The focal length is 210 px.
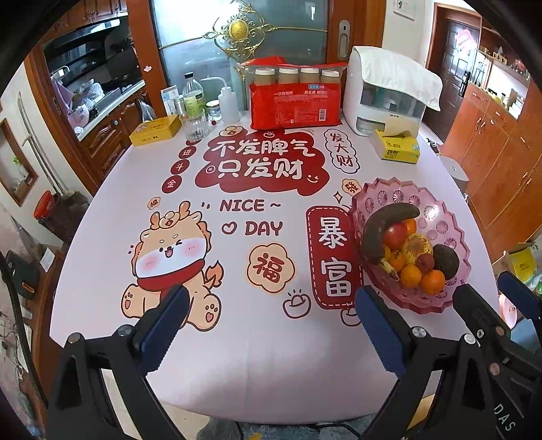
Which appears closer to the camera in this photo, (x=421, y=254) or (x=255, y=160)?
(x=421, y=254)

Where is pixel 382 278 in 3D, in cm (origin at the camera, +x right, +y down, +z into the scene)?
(17.8, 7.7, 29.0)

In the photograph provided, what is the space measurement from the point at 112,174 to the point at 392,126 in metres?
0.88

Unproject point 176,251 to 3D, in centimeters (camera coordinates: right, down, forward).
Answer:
(-18.0, 4.2, 37.3)

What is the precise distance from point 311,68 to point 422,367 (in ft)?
2.20

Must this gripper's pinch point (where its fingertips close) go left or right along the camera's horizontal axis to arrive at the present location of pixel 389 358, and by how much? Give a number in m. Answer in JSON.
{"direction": "right", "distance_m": 0.051}

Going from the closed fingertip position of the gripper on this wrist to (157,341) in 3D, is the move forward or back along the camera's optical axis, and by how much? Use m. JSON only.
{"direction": "back", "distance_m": 0.060}

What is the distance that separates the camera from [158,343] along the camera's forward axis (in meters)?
0.07

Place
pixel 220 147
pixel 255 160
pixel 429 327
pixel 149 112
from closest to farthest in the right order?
pixel 429 327 → pixel 255 160 → pixel 220 147 → pixel 149 112

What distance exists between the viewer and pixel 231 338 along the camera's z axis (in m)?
0.29

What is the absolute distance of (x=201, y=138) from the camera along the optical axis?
1.937 feet

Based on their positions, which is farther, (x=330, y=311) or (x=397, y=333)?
(x=330, y=311)

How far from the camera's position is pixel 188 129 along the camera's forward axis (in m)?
0.56

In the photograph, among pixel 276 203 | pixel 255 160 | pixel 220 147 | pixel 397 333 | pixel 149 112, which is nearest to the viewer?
pixel 397 333

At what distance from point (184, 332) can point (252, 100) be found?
591 millimetres

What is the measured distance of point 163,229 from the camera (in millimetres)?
402

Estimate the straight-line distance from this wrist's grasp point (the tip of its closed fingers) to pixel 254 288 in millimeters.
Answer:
212

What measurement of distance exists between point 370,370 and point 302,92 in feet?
2.19

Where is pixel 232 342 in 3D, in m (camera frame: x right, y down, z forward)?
(-0.057, 0.173, 0.282)

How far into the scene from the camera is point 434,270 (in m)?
0.26

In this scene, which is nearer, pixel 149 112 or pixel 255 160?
pixel 255 160

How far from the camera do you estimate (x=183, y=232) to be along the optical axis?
397mm

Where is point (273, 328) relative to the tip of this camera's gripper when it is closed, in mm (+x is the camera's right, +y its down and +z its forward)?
(6, 117, 164)

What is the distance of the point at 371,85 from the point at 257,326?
0.64 m

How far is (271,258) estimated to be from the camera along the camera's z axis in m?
0.36

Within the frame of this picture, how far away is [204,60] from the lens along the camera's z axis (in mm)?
538

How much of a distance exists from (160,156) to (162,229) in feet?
0.98
